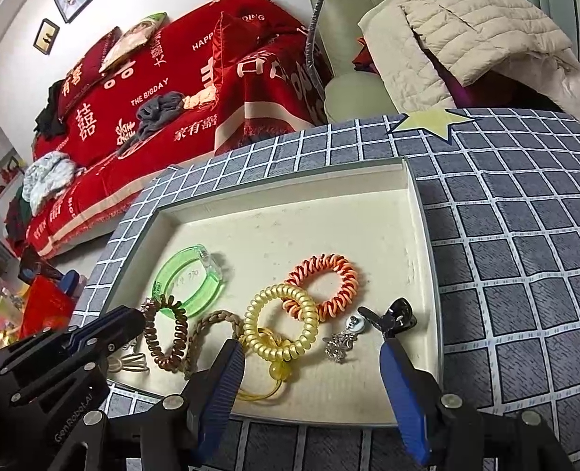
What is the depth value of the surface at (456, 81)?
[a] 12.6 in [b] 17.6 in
[b]

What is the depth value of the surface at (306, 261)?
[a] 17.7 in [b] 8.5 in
[b]

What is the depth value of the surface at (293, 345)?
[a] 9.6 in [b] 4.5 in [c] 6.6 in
[c]

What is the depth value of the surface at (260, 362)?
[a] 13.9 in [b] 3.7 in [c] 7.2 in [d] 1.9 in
[c]

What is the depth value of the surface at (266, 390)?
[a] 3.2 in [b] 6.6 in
[b]

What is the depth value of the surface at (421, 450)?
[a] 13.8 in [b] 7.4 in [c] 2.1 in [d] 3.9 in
[c]

